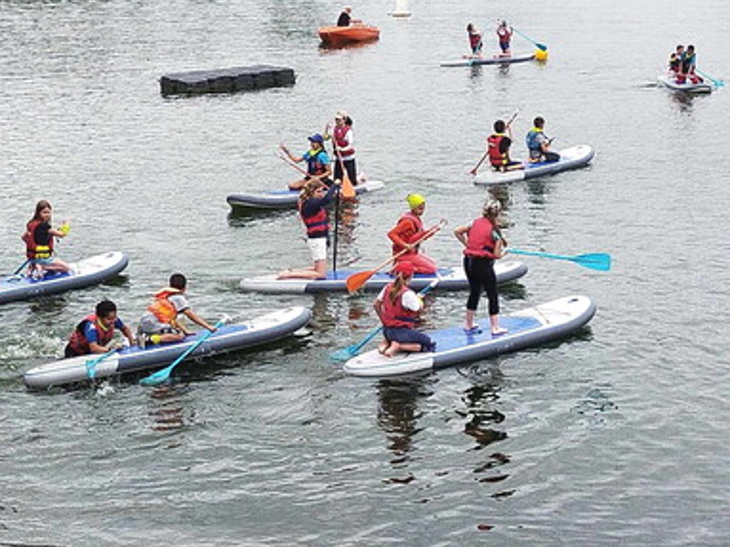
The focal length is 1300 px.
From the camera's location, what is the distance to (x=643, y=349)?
19.9m

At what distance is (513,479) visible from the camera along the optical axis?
15319mm

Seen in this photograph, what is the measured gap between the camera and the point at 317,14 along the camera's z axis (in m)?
79.7

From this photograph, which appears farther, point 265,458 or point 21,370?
point 21,370

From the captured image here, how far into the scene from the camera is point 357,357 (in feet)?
61.3

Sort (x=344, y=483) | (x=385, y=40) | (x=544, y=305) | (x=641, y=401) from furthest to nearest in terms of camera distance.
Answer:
(x=385, y=40)
(x=544, y=305)
(x=641, y=401)
(x=344, y=483)

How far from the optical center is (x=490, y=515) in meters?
14.4

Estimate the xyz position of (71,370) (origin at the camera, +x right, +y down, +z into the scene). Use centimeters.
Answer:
(-413, 137, 1805)

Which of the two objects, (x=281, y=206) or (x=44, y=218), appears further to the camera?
(x=281, y=206)

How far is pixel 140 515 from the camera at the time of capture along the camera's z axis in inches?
558

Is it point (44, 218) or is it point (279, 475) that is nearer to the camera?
point (279, 475)

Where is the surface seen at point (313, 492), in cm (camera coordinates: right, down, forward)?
(-59, 251, 1488)

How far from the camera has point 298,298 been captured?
2238 cm

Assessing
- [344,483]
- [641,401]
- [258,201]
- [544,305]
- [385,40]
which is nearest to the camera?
[344,483]

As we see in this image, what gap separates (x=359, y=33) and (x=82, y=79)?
1638 cm

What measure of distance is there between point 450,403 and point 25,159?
21.5m

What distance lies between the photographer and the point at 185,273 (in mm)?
24270

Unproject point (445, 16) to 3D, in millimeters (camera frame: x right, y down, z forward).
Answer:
(4786, -15420, 77983)

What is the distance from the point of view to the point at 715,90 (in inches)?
1812

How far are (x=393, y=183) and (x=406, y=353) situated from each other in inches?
538

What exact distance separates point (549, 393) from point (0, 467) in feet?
24.5

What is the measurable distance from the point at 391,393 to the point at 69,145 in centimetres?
2225

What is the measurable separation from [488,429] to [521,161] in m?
18.4
